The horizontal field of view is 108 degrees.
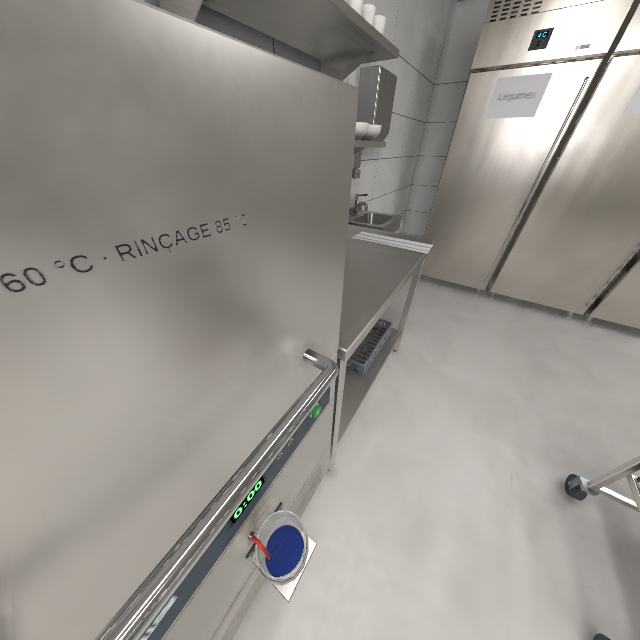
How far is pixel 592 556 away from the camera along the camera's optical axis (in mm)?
918

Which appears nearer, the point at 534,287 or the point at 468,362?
the point at 468,362

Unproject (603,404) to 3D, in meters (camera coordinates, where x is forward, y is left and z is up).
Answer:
(1.465, -1.812, -0.540)

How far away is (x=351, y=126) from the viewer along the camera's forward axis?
312 mm

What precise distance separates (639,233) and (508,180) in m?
0.965

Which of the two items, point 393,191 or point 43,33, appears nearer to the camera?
point 43,33

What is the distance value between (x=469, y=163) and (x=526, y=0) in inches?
34.56

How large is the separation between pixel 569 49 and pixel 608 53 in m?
0.302

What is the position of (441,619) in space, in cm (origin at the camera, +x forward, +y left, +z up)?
(79.2, -42.0, -103.5)

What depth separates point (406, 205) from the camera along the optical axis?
303.6 cm

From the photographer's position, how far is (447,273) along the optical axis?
100.15 inches

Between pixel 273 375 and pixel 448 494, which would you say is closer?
pixel 273 375

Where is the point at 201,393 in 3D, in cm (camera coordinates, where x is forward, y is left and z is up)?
(25.0, 12.9, -8.0)

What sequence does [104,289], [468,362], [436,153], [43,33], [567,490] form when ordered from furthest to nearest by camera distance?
[436,153], [468,362], [567,490], [104,289], [43,33]

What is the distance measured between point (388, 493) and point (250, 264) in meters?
1.272

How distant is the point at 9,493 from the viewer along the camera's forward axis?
14.4 cm

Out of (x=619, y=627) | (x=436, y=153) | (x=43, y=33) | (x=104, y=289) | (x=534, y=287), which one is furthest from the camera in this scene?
(x=436, y=153)

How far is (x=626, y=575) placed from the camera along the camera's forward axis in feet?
2.881

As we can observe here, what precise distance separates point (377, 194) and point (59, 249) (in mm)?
2398

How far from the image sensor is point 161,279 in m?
0.176

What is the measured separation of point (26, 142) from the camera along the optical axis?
107 mm

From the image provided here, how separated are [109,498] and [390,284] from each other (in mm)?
864

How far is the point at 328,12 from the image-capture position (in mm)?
682
